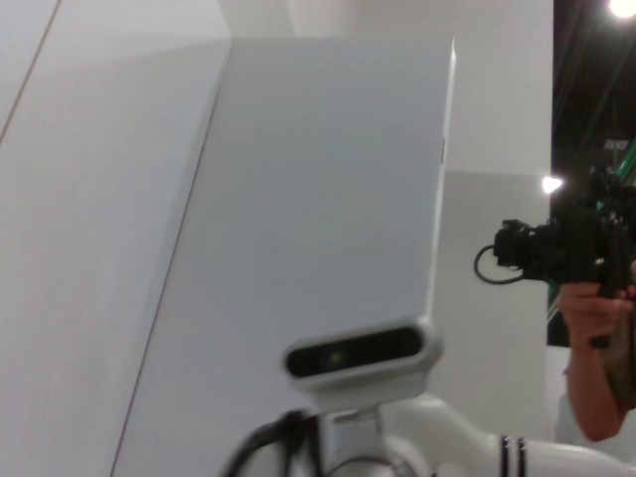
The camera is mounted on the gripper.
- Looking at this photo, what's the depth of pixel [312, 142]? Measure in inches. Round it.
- 38 in.
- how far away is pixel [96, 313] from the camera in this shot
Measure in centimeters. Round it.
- 74 cm.
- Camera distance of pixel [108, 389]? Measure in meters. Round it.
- 0.78 m.
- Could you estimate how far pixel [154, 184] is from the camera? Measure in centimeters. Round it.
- 86 cm.
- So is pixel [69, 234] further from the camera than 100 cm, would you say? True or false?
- False.
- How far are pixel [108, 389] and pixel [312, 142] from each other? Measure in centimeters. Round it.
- 47 cm.
